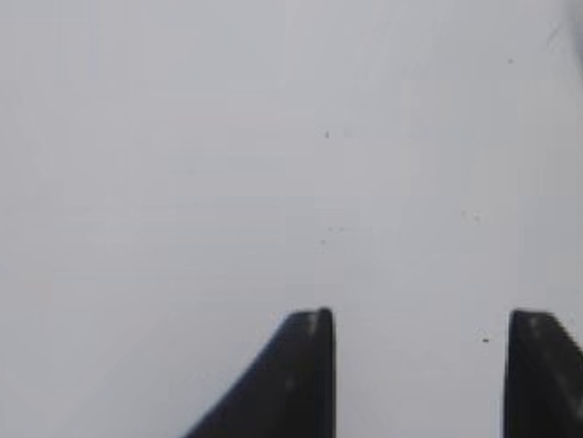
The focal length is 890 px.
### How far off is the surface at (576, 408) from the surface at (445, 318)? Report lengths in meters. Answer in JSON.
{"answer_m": 0.330}

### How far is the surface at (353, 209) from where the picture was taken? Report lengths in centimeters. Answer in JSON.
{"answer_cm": 45.9}

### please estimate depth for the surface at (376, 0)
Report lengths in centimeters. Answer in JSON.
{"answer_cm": 56.6}

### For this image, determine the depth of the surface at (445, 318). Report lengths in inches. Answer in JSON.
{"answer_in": 16.3}

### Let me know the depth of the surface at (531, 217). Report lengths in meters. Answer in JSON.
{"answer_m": 0.449}

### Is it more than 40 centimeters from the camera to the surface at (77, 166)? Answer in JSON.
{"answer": true}

